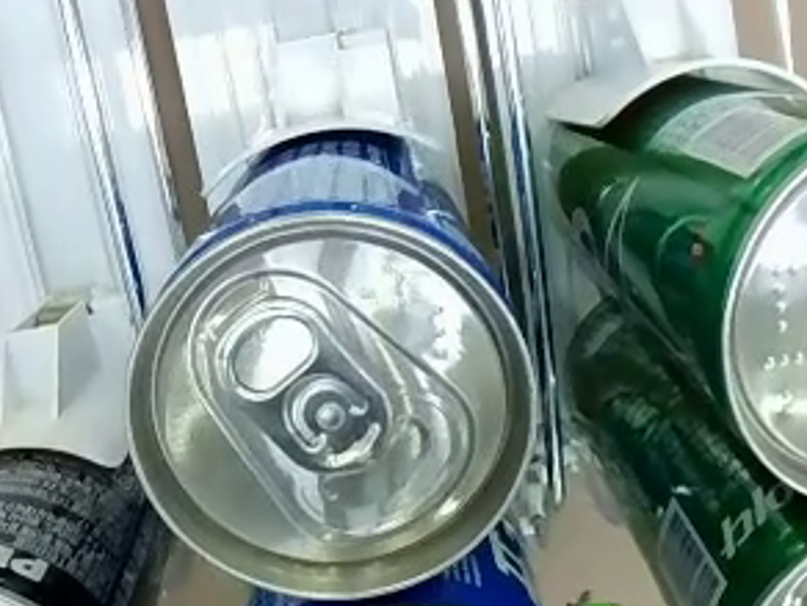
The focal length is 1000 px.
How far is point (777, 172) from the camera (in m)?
0.112
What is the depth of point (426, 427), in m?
0.121
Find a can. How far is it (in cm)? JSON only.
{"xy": [330, 369], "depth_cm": 12.0}
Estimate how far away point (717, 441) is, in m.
0.165
